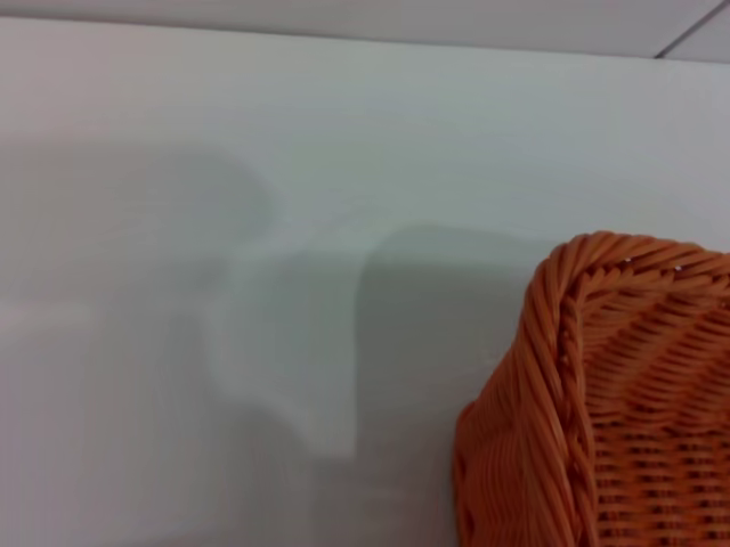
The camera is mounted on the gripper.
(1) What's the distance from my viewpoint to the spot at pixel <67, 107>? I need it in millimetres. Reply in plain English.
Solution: In this image, the depth of the spot at pixel <67, 107> is roughly 279 millimetres.
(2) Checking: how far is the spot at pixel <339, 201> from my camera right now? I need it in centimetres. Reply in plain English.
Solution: The z-distance from the camera to the spot at pixel <339, 201> is 29.2 centimetres.
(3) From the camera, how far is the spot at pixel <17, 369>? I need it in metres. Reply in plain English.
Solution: From where the picture was taken, the spot at pixel <17, 369> is about 0.240 metres away.
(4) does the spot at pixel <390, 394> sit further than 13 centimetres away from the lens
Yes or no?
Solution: Yes.
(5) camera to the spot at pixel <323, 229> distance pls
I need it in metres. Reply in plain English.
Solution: The camera sees the spot at pixel <323, 229> at a depth of 0.285 metres.
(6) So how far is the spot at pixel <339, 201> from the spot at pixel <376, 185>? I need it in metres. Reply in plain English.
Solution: The direct distance between the spot at pixel <339, 201> and the spot at pixel <376, 185> works out to 0.019 metres.
